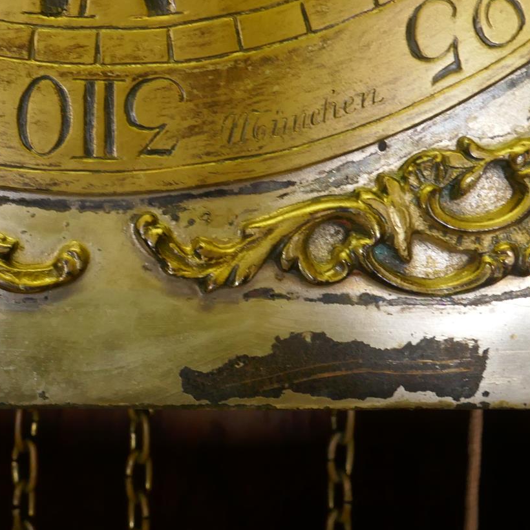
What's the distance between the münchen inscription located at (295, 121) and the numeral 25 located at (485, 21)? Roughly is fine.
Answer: 3 cm
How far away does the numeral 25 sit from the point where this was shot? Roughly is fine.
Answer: 24 cm
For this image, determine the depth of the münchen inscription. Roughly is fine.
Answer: 24 cm
